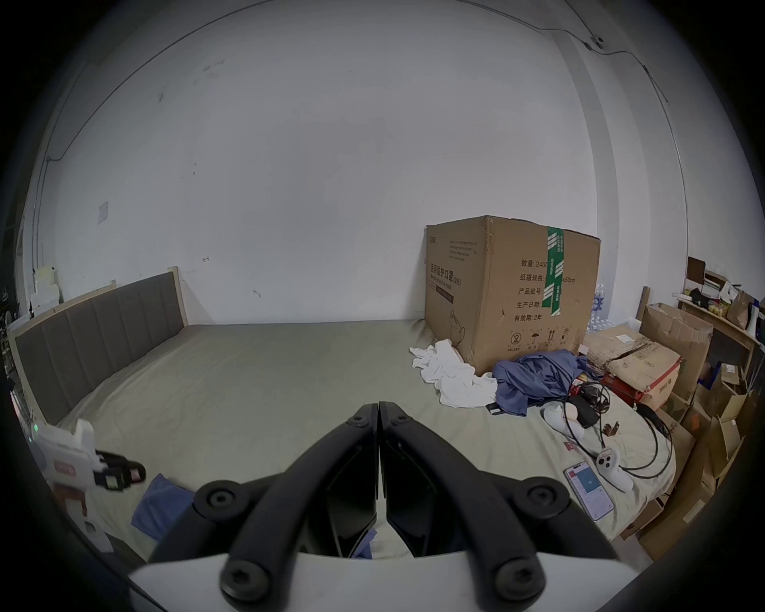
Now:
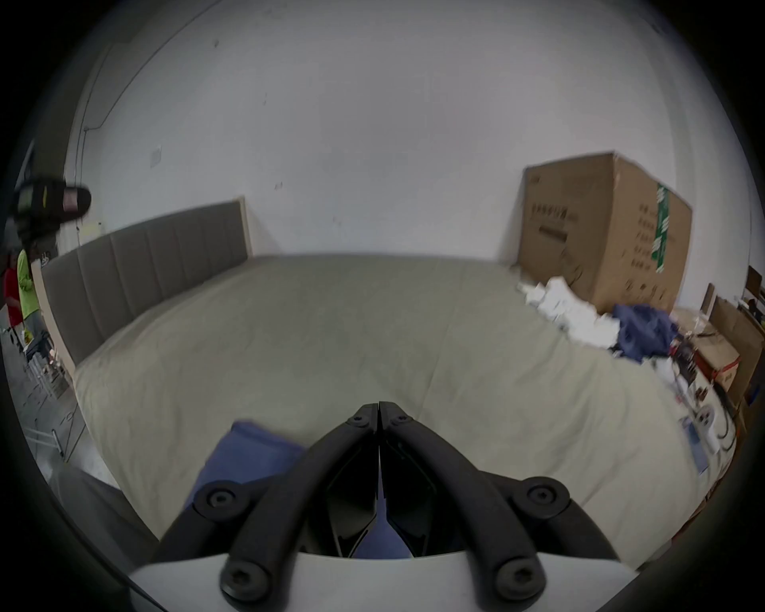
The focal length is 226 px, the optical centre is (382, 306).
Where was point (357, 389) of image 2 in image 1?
[249, 457]
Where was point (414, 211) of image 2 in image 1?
[323, 281]
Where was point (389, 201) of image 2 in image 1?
[300, 274]
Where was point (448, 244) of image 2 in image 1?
[356, 308]
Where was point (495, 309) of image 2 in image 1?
[377, 379]
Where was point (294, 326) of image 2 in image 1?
[213, 405]
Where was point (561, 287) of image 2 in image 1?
[447, 349]
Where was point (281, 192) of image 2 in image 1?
[208, 265]
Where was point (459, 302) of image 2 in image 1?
[346, 375]
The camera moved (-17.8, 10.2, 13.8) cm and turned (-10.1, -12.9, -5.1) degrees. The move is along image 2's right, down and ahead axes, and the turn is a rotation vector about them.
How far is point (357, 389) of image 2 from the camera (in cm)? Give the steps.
Same point in image 1: (249, 457)
Lens distortion: too large to triangulate
Estimated depth ≈ 33.2 cm
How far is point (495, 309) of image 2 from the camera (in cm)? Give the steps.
Same point in image 1: (377, 379)
Lens distortion: too large to triangulate
Estimated depth ≈ 56.5 cm
